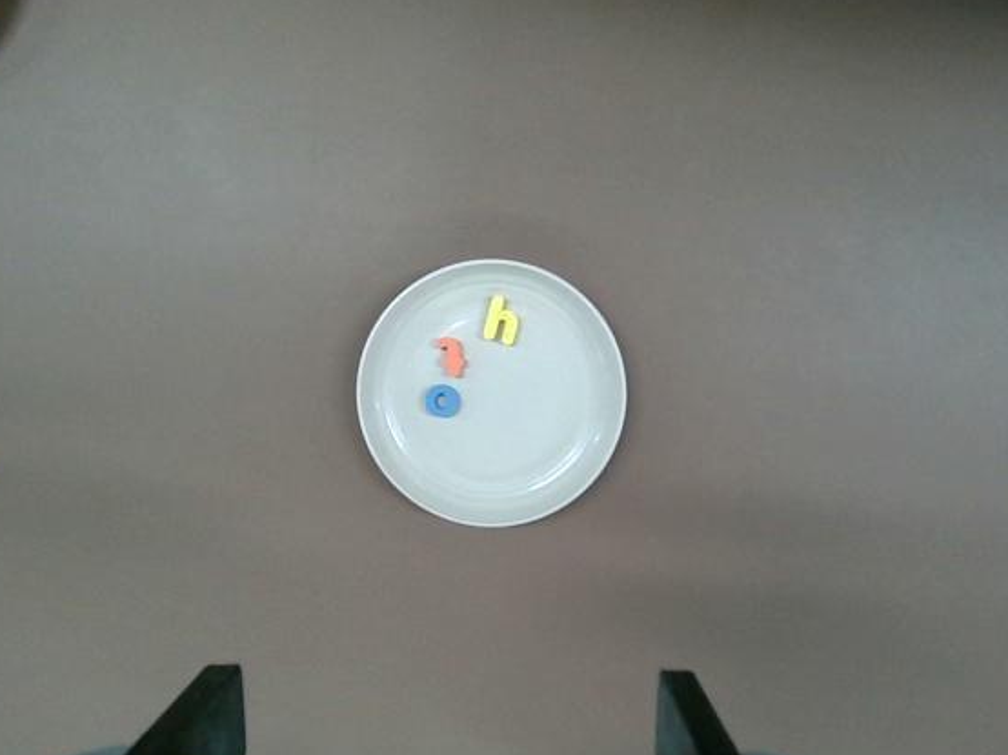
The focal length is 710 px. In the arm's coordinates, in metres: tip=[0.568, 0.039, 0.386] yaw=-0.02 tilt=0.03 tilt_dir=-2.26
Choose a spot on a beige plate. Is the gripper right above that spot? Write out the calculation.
Beige plate: pixel (517, 453)
Where the gripper would land: (493, 437)
Error right in the image ≈ 0.018 m
Error up in the image ≈ -0.014 m
Image right, in the arm's axes = (cos(yaw), sin(yaw)) = (cos(-0.02), sin(-0.02)) = (1.000, -0.020)
Image up, in the arm's axes = (-sin(yaw), cos(yaw)) = (0.020, 1.000)
Move = error right * image right + error up * image up = 0.018 * (1.000, -0.020) + (-0.014) * (0.020, 1.000) = (0.018, -0.014) m
Target = tip + move = (0.568, 0.039) + (0.018, -0.014) = (0.586, 0.025) m
Length of the move = sqrt(0.018^2 + (-0.014)^2) = 0.023 m
Lined up (within 0.02 m)? 0.023 >= 0.02, so no
